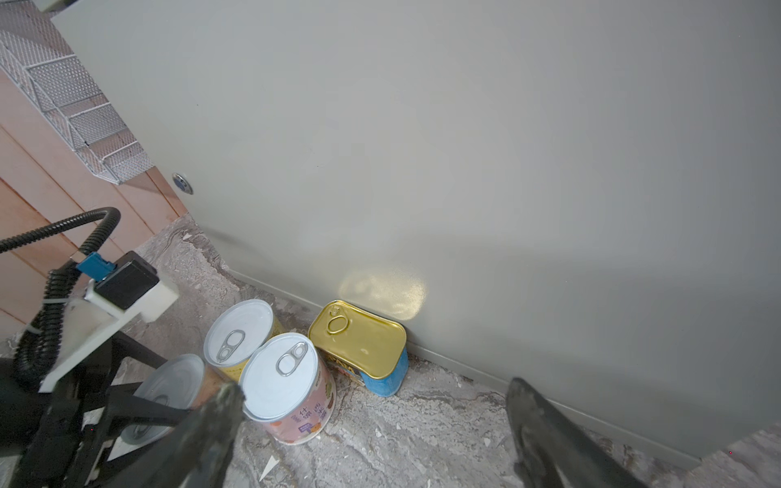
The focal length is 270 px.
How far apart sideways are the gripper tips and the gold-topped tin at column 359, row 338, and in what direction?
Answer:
1.0 cm to the left
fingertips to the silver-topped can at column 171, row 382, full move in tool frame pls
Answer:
18.9 cm to the left / 14.5 cm down / 11.6 cm forward
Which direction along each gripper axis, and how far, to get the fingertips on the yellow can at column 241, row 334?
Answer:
13.6 cm to the left / 12.8 cm down / 15.7 cm forward
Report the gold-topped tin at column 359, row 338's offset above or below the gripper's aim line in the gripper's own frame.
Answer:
11.8 cm down
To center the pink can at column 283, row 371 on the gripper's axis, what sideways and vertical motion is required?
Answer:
7.9 cm to the left / 12.7 cm down
